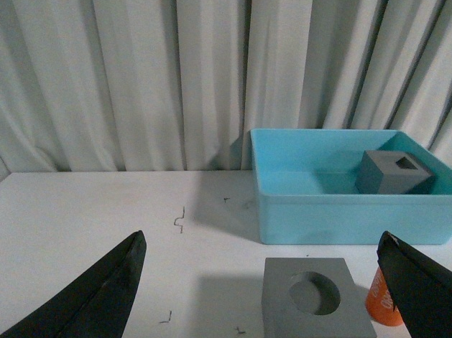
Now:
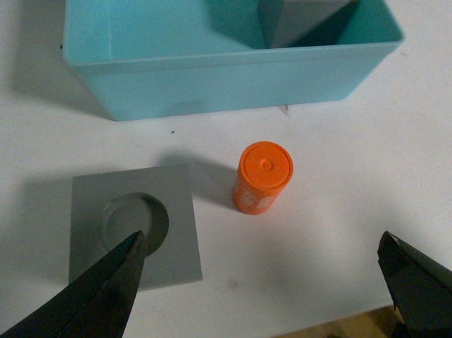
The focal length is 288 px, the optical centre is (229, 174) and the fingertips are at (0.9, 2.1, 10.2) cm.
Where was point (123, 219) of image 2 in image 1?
[300, 291]
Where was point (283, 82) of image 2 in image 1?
[394, 221]
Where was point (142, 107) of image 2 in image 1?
[290, 232]
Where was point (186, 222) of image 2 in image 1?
[353, 297]
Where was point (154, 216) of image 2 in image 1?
[321, 295]
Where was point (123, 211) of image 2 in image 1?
[301, 286]
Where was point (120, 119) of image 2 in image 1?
[268, 242]
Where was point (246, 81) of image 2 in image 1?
[367, 218]
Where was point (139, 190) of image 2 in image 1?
[314, 270]
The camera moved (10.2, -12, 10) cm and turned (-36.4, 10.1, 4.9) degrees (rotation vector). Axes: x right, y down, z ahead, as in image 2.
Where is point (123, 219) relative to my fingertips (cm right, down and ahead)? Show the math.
In image 1: (300, 291)
Lens distortion: small
Without the rotation = (300, 291) rotated by (36.4, -10.1, -4.9) degrees = (246, 96)
Disparity in x = 246 − 123 = 123 px
Pixels from centre = 246 − 229 = 17 px
Depth = (focal length × move right − pixels from centre × move ahead) ÷ disparity = (288 × 10.2 − 17 × 10) ÷ 123 = (2937.6 − 170) ÷ 123 = 2767.6 ÷ 123 = 22.5 cm
Right of the camera = (x − centre x) × depth ÷ focal length = (123 − 229) × 22.5 ÷ 288 = -8.3 cm
Down from the camera = (y − centre y) × depth ÷ focal length = (219 − 174) × 22.5 ÷ 288 = 3.5 cm
From the fingertips = (right, down, depth) − fingertips = (-8.3, 3.5, 22.5) − (0.9, 2.1, 10.2) = (-9.2, 1.4, 12.3) cm
Between the fingers? no
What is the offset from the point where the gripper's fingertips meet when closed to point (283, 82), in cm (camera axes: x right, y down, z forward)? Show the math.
In image 1: (394, 221)
Lens distortion: small
Without the rotation = (394, 221) rotated by (36.4, -10.1, -4.9) degrees = (341, 17)
Disparity in y = 17 − 82 = -65 px
Pixels from centre = 17 − 174 = -157 px
Depth = (focal length × move down − pixels from centre × move ahead) ÷ disparity = (288 × (-12) − (-157) × 10) ÷ (-65) = (-3456 − (-1570)) ÷ (-65) = -1886 ÷ (-65) = 29.0 cm
Right of the camera = (x − centre x) × depth ÷ focal length = (283 − 229) × 29.0 ÷ 288 = 5.4 cm
Down from the camera = (y − centre y) × depth ÷ focal length = (82 − 174) × 29.0 ÷ 288 = -9.3 cm
From the fingertips = (right, down, depth) − fingertips = (5.4, -9.3, 29.0) − (0.9, 2.1, 10.2) = (4.5, -11.4, 18.8) cm
Between the fingers? no
